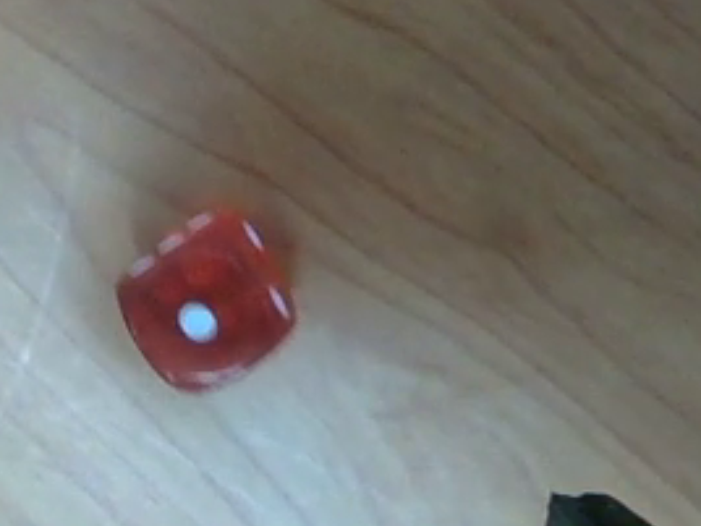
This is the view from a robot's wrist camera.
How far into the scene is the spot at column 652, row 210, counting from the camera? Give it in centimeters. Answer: That's 12.4 cm.
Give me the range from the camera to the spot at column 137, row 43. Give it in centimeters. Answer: 11.8 cm.
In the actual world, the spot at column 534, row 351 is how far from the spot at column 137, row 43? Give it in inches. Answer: 2.4 in or so.
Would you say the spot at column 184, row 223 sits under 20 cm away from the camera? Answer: yes
